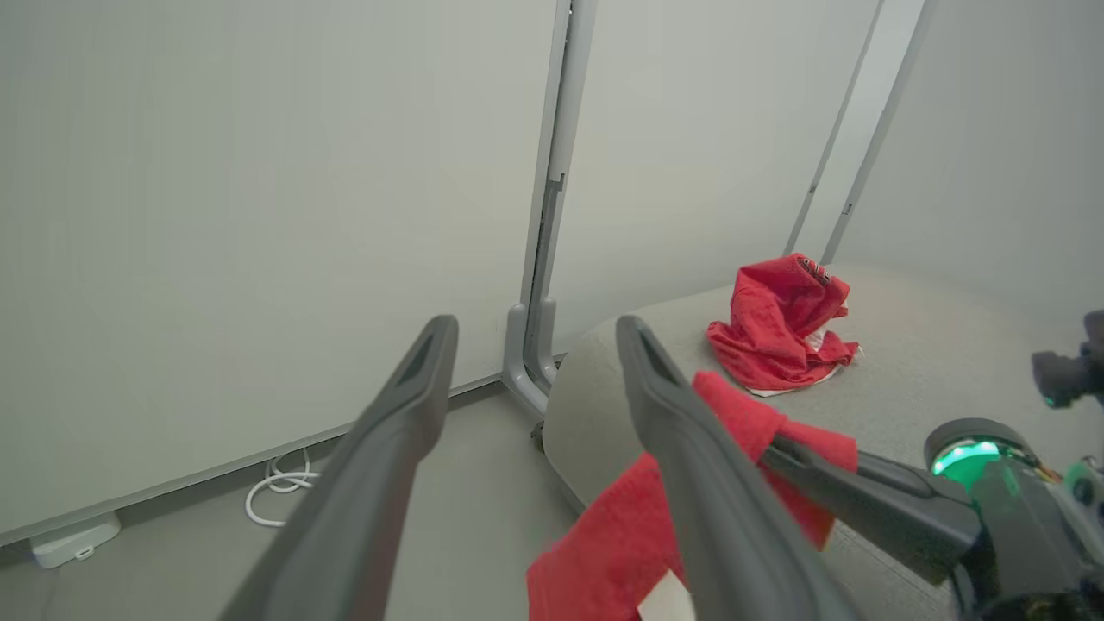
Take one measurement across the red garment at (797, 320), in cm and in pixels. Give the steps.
Real size: about 16.0 cm
Endpoints: (710, 342), (846, 308)
Size in pixels = sqrt((846 - 710)^2 + (342 - 308)^2) = 140 px
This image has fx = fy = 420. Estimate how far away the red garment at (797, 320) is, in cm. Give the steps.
Distance from the camera = focal length * real size / size in pixels = 420 * 16.0 / 140 = 48.0 cm
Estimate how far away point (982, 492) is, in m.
0.137
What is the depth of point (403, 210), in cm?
61.6
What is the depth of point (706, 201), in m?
1.054
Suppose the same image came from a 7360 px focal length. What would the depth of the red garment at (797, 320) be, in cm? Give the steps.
Distance from the camera = focal length * real size / size in pixels = 7360 * 16.0 / 140 = 841.1 cm
